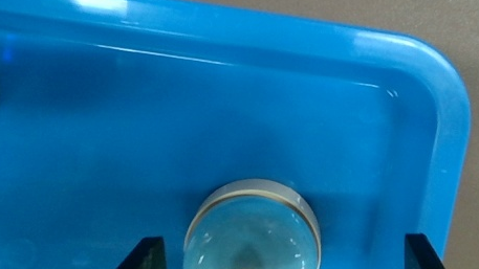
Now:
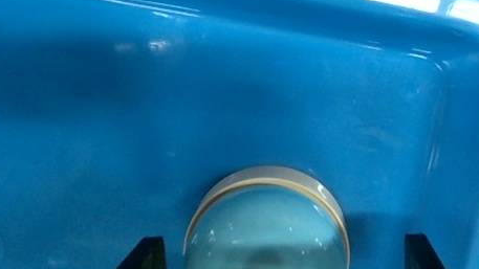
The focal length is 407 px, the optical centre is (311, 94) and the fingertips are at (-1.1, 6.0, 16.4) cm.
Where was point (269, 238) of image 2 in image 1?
[252, 239]
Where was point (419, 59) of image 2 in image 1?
[373, 87]
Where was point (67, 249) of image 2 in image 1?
[88, 252]
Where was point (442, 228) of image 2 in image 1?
[396, 225]
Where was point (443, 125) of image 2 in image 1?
[396, 141]
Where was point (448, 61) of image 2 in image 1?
[395, 89]
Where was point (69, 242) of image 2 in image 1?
[89, 246]
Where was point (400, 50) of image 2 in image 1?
[357, 82]
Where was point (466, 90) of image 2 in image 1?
[411, 114]
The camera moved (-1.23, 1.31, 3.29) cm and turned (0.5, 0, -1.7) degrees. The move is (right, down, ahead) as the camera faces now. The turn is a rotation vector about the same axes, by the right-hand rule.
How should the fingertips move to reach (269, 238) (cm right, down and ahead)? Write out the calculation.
Match in image 1: (252, 239)
Lens distortion: small
Without the rotation = (252, 239) rotated by (-0.5, 0, 1.7) degrees = (247, 241)
Disparity in x = 247 − 269 = -22 px
Pixels from centre = 247 − 311 = -64 px
Depth = (focal length × move right − pixels from centre × move ahead) / disparity = (407 × (-1.23) − (-64) × 3.29) / (-22) = (-500.61 − (-210.56)) / (-22) = -290.05 / (-22) = 13.2 cm
Right of the camera = (x − centre x) × depth / focal length = (269 − 311) × 13.2 / 407 = -1.4 cm
Down from the camera = (y − centre y) × depth / focal length = (238 − 94) × 13.2 / 407 = 4.7 cm
From the fingertips = (right, down, depth) − fingertips = (-1.4, 4.7, 13.2) − (-1.1, 6.0, 16.4) = (-0.3, -1.3, -3.2) cm
If I closed now, would that point be between the fingertips? maybe
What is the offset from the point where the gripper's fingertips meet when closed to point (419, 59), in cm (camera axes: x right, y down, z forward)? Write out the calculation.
Match in image 1: (373, 87)
Lens distortion: small
Without the rotation = (373, 87) rotated by (-0.5, 0, 1.7) degrees = (373, 92)
Disparity in x = 373 − 419 = -46 px
Pixels from centre = 373 − 311 = 62 px
Depth = (focal length × move right − pixels from centre × move ahead) / disparity = (407 × (-1.23) − 62 × 3.29) / (-46) = (-500.61 − 203.98) / (-46) = -704.59 / (-46) = 15.3 cm
Right of the camera = (x − centre x) × depth / focal length = (419 − 311) × 15.3 / 407 = 4.1 cm
Down from the camera = (y − centre y) × depth / focal length = (59 − 94) × 15.3 / 407 = -1.3 cm
From the fingertips = (right, down, depth) − fingertips = (4.1, -1.3, 15.3) − (-1.1, 6.0, 16.4) = (5.2, -7.3, -1.1) cm
If I closed now, would that point be between the fingertips? no
